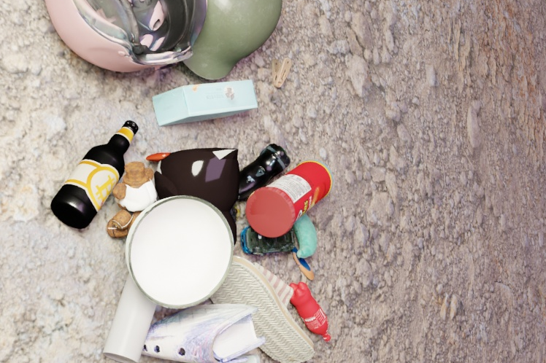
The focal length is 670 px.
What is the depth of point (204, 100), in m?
1.070
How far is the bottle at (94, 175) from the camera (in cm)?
93.9
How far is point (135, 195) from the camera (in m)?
0.913
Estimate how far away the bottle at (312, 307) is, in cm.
125.4
